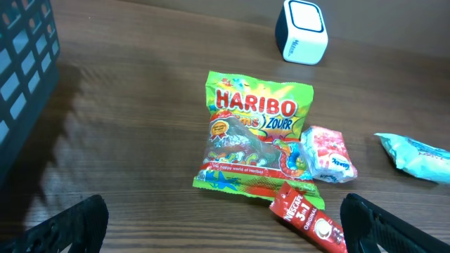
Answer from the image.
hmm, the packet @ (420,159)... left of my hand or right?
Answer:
right
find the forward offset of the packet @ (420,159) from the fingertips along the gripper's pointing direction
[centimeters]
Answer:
roughly 17.6 cm
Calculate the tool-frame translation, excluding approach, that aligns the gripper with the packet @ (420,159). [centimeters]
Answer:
right by 25.5 cm; down by 9.5 cm
